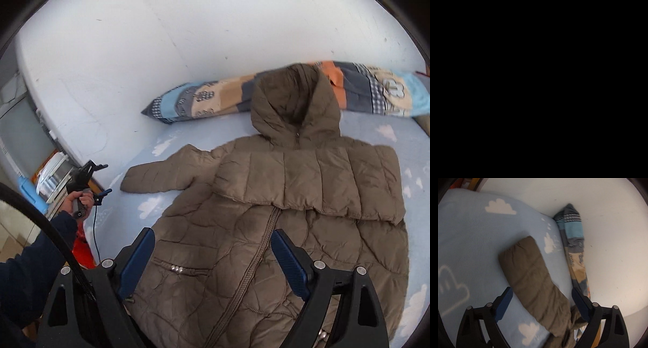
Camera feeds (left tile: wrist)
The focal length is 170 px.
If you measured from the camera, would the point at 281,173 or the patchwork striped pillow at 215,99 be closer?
the point at 281,173

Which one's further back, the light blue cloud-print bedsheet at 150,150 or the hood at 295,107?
the light blue cloud-print bedsheet

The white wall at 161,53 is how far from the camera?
~885 millimetres

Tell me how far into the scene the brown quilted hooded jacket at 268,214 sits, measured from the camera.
~266 millimetres

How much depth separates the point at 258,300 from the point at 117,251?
~226 millimetres

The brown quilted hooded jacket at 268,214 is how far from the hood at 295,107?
~371 millimetres

